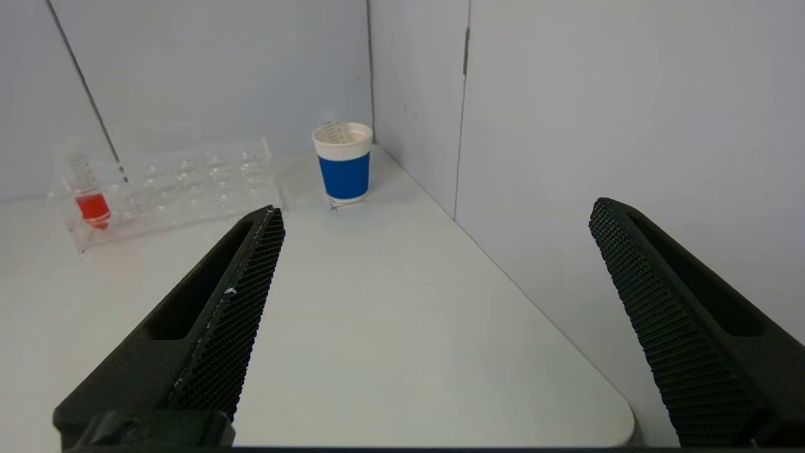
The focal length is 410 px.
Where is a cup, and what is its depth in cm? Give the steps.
Location: (342, 156)
Endpoints: (320, 166), (368, 160)
Span in pixels = √((368 - 320)² + (166 - 160)²) = 48 px
True span ≈ 6.4 cm
Depth = focal length × true span / span in pixels = 410 × 6.4 / 48 = 54.7 cm
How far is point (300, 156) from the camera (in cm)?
68.8
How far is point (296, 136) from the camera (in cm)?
68.5
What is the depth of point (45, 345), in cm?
35.9
